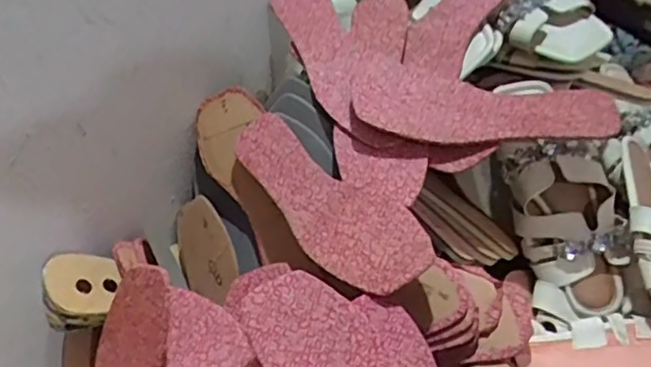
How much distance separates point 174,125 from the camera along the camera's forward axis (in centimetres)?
66.3

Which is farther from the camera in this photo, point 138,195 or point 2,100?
point 138,195

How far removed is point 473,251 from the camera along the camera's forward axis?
0.606 meters

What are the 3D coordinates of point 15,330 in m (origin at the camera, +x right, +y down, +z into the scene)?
(-0.293, 0.138, 0.594)

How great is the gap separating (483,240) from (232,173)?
25.8 centimetres

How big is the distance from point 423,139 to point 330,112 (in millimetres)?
104

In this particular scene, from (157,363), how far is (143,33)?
0.297 meters

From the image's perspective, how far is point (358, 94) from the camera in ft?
1.950

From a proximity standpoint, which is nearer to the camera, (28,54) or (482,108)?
(28,54)

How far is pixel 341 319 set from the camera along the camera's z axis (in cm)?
49.0

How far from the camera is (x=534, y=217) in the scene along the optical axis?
2.002ft

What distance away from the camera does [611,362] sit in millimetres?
549

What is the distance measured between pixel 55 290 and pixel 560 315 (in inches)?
18.46

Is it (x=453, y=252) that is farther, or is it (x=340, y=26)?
(x=340, y=26)

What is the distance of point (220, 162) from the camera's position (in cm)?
65.1

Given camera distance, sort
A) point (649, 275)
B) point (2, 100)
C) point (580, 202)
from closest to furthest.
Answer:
point (2, 100)
point (649, 275)
point (580, 202)

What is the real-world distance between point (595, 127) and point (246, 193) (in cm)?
33.5

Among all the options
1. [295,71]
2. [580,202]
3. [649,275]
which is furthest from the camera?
[295,71]

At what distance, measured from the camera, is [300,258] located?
0.556m

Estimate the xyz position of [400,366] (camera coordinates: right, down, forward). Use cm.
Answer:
(5.7, 13.9, 47.9)

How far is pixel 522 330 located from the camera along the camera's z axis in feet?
1.716

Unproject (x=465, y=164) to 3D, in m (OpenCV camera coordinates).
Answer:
(0.128, -0.017, 0.575)

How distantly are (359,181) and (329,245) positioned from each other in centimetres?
6.8
